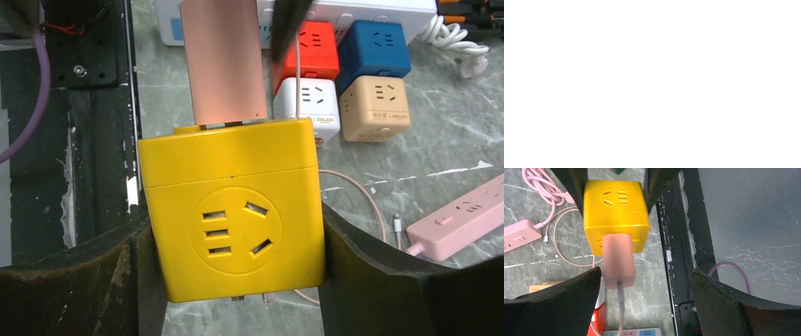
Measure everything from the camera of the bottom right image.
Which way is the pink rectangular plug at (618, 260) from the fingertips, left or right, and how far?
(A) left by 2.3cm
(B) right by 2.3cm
(A)
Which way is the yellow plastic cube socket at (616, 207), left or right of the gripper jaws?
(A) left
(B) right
(A)
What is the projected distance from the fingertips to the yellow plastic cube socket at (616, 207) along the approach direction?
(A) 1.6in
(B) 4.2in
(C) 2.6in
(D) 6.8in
(A)
